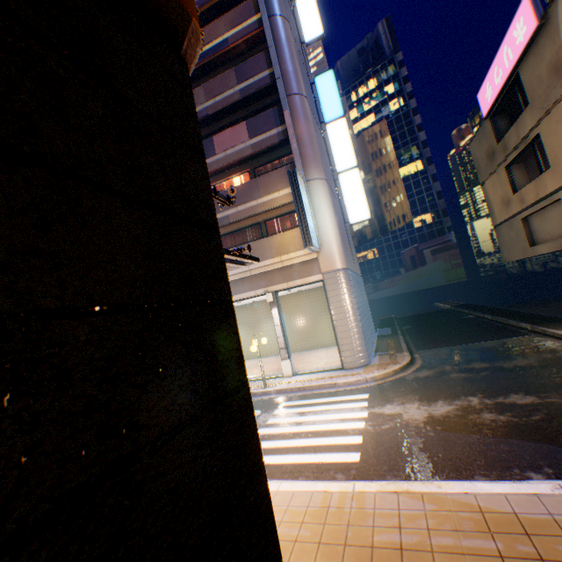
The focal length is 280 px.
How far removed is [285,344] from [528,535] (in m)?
11.0

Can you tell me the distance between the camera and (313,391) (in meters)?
11.2

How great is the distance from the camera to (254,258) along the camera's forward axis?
4988mm

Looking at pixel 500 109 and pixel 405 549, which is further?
pixel 500 109

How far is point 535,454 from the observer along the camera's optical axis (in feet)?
16.1

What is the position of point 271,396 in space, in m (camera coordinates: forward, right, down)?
(11.70, -0.38, 4.81)

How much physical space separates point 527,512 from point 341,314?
9.32 m

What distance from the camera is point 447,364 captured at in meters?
11.0

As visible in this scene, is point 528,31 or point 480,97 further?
point 480,97

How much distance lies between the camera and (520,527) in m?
3.38

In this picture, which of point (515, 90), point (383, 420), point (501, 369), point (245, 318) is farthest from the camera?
point (245, 318)

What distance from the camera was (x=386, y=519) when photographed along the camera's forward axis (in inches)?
154

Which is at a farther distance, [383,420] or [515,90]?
[515,90]

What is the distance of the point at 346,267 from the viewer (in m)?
13.4

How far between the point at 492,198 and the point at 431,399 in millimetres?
16064

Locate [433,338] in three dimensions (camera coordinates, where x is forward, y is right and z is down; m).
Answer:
(16.50, 8.95, 3.38)

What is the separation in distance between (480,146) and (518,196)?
4.88 meters

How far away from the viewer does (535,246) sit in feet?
47.7

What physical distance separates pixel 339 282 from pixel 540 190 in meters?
10.2

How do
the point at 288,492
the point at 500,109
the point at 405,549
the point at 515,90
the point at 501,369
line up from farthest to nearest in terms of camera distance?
the point at 500,109, the point at 515,90, the point at 501,369, the point at 288,492, the point at 405,549

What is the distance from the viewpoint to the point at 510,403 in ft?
22.5

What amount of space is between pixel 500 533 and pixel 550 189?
14604 mm

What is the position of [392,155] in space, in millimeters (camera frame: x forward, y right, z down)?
(34750, 13737, -15475)
